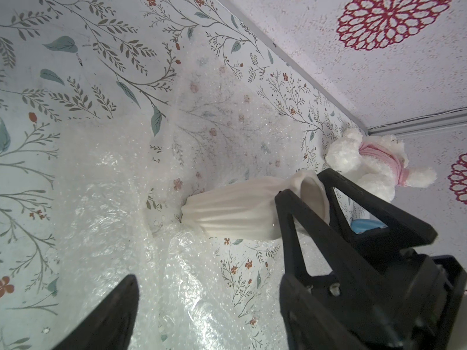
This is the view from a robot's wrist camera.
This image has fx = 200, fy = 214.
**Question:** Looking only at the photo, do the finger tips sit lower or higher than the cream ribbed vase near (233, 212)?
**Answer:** The finger tips are lower in the photo.

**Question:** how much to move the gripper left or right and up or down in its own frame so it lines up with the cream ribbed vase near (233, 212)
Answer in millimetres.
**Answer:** The gripper should go 22 mm right and 35 mm down.

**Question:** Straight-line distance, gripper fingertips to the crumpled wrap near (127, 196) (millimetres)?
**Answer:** Approximately 124 mm.

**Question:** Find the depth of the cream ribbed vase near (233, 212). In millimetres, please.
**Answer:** The depth is 199 mm.

